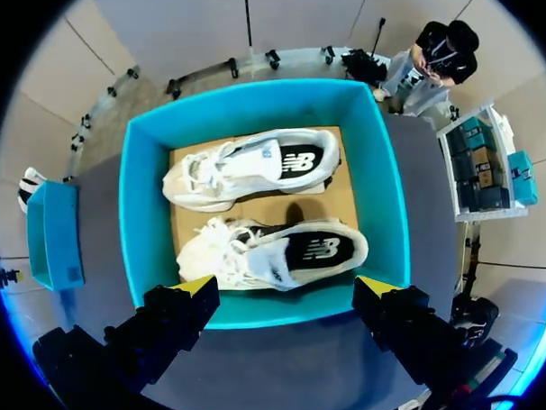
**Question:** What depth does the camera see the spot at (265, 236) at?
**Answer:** About 9.0 inches

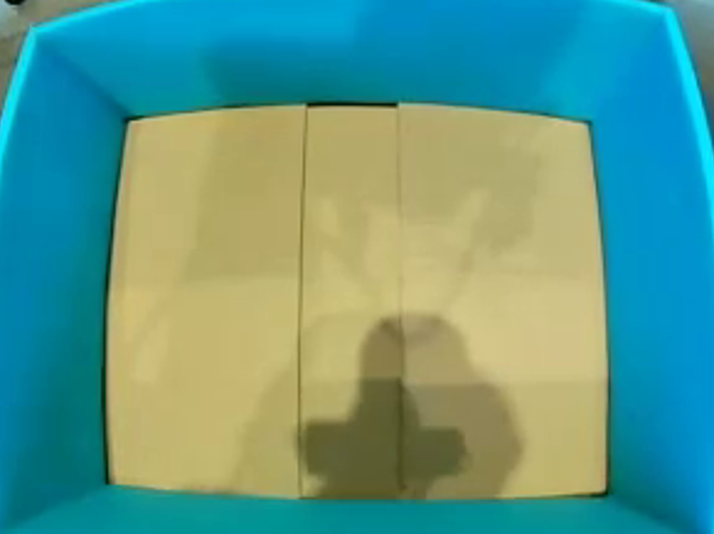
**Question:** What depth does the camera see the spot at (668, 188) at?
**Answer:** About 9.9 inches

